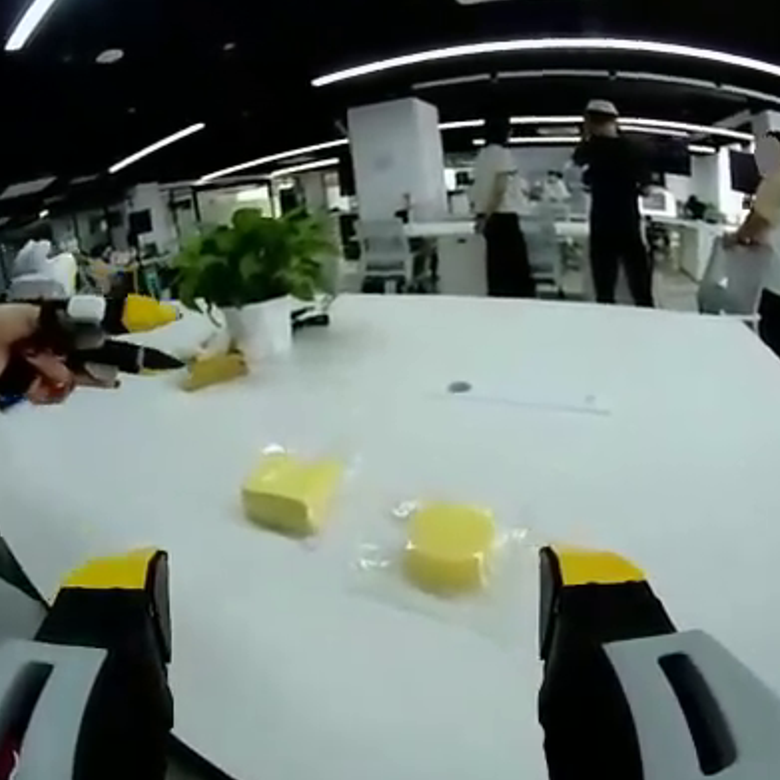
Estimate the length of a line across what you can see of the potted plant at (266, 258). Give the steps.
Real size ≈ 28.4 cm
Edge pixels: (222, 312), (307, 211)
Size in pixels = sqrt((307 - 222)^2 + (312 - 211)^2) = 132 px
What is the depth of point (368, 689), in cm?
23.8
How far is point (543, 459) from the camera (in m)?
0.461
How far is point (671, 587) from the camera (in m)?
0.250
